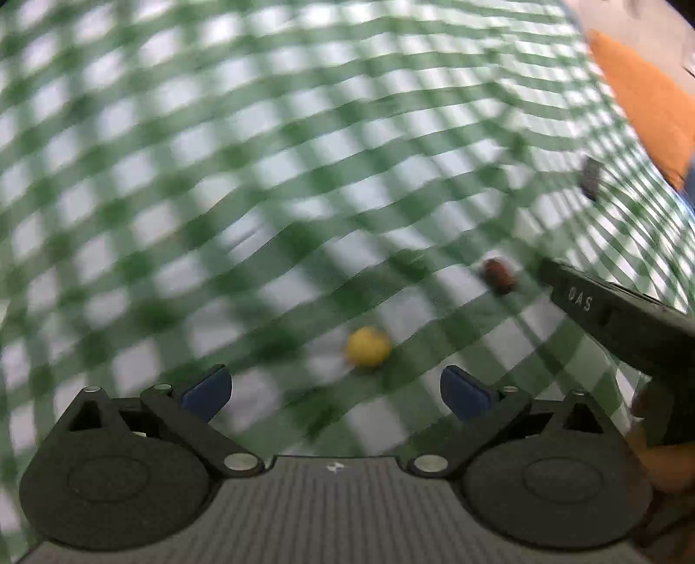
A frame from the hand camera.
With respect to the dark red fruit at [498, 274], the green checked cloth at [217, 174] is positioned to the left in the frame.
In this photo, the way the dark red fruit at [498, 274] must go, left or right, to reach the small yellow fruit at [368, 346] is left.
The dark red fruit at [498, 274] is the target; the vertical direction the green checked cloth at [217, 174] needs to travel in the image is down.
